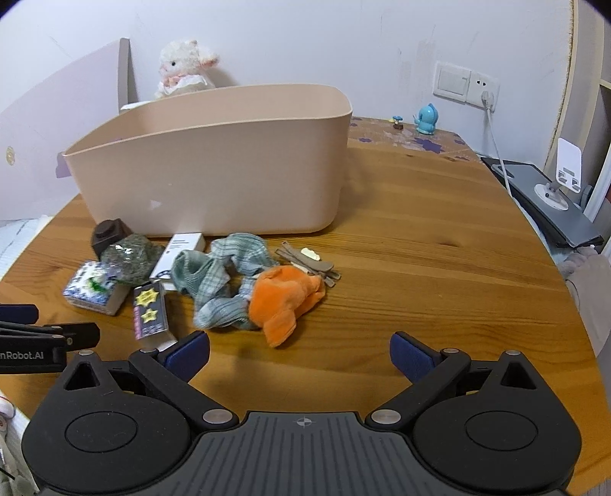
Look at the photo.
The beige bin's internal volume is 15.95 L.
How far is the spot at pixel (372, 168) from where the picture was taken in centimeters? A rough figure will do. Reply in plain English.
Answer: It's about 39 centimeters away.
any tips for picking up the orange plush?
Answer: Grip it gently around the middle and lift slowly, since it's soft and touching the checkered cloth so the two could come up together.
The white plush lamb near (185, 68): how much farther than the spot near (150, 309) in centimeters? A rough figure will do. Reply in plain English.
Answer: 29 centimeters, approximately.
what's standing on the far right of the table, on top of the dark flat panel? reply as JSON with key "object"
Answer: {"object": "white phone or tablet stand"}
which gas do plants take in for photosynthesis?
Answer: Plants take in carbon dioxide for photosynthesis.
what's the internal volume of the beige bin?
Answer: The beige bin's internal volume is 15.95 L.
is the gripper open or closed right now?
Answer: The gripper is open, with its blue-padded fingers spread wide apart.
